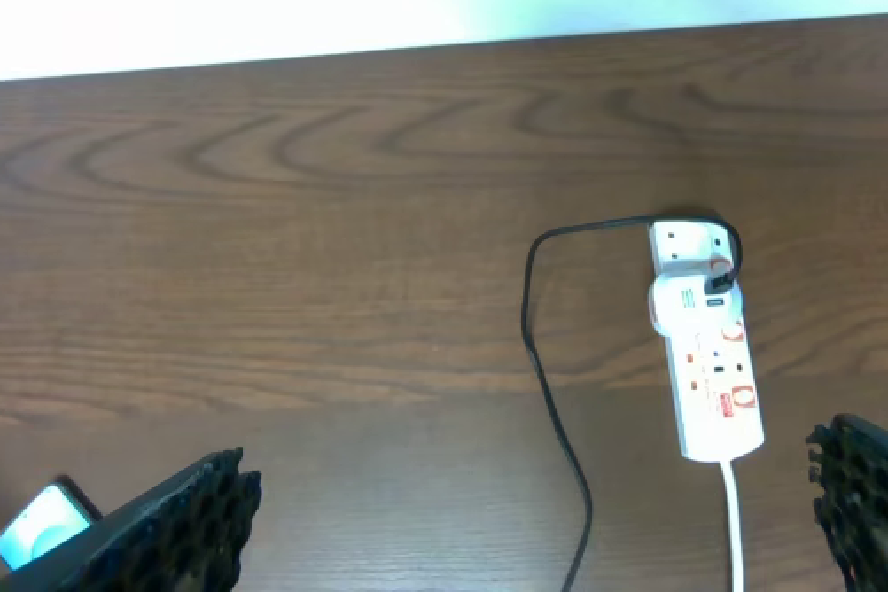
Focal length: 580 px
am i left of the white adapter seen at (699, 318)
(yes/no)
Yes
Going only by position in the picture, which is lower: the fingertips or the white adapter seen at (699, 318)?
The fingertips
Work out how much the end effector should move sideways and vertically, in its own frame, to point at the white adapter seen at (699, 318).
14.6 centimetres to the right / 15.2 centimetres down
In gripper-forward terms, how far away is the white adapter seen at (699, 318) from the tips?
32.7 centimetres
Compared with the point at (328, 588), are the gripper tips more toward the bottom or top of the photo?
Top
